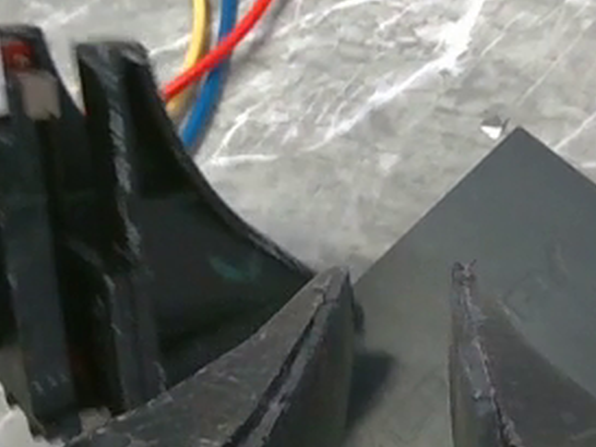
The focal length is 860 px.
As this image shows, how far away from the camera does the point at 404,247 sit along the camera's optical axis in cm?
31.4

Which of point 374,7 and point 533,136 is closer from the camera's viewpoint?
point 533,136

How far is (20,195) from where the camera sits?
0.655ft

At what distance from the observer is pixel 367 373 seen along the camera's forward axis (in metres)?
0.298

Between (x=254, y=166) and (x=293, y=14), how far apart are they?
0.082m

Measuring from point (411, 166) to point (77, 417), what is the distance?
187 millimetres

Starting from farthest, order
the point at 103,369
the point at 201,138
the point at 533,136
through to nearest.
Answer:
the point at 201,138 > the point at 533,136 > the point at 103,369

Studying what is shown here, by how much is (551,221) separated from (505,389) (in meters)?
0.226

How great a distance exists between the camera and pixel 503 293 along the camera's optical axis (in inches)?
11.73

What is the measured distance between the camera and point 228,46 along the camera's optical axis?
0.388 metres

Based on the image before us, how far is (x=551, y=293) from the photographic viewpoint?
294 mm

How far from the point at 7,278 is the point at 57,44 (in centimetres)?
25.4

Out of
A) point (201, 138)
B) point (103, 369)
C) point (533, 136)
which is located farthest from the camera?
point (201, 138)

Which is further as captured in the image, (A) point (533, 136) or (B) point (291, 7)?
(B) point (291, 7)

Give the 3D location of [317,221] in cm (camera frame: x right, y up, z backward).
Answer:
(0.9, 0.1, -35.6)

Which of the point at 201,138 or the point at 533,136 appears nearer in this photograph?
the point at 533,136

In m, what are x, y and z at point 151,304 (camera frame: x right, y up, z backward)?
(-0.033, -0.019, -0.207)

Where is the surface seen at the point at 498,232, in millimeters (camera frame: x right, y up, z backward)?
(73, -3, -307)

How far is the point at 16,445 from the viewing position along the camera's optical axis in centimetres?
34.8

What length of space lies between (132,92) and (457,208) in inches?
6.02

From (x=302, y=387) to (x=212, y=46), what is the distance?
31.9 centimetres

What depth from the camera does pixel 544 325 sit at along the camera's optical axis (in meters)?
0.289

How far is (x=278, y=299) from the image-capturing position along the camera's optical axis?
24.5 cm
